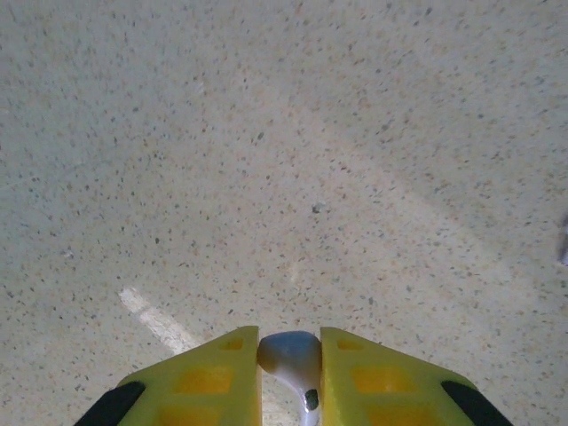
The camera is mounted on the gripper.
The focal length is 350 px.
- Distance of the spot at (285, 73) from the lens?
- 9.6in.
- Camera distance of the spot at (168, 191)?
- 9.8in.
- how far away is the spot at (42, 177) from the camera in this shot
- 10.2in.
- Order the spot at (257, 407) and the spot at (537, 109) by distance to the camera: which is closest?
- The spot at (257, 407).
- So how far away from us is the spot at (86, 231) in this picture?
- 10.0in.
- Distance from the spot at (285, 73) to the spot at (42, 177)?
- 7.8in.
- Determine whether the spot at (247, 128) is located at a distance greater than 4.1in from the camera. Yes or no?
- Yes.
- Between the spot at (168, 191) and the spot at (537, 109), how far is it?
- 10.1in.
